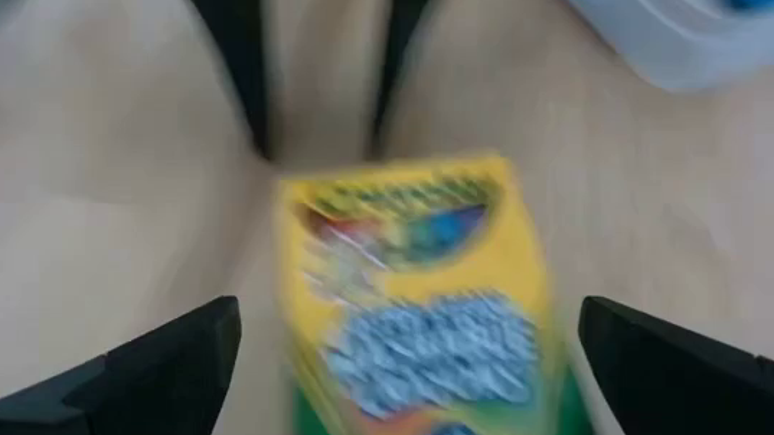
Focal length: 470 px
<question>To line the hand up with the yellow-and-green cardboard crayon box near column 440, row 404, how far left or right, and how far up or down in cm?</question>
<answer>right by 0.8cm, down by 2.3cm</answer>
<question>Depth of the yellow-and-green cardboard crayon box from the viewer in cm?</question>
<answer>11.3cm</answer>
